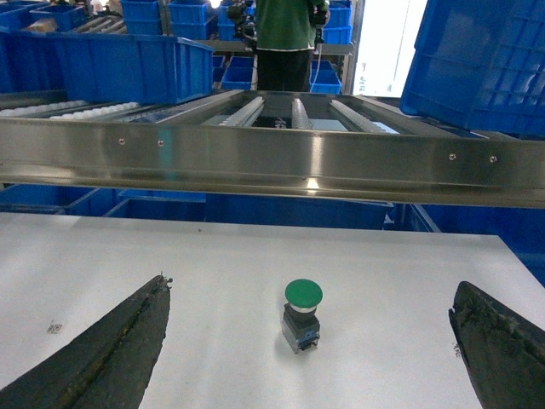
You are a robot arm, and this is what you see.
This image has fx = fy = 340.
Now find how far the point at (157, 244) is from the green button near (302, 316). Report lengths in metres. About 0.281 metres.
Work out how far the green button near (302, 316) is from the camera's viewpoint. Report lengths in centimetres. About 34.7 centimetres.
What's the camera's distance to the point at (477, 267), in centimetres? About 51.4 centimetres.
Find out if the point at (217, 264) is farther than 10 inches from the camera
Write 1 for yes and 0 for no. 1
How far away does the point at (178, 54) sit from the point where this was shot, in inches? About 36.1 inches.
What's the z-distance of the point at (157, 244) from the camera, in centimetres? About 52.4 centimetres.
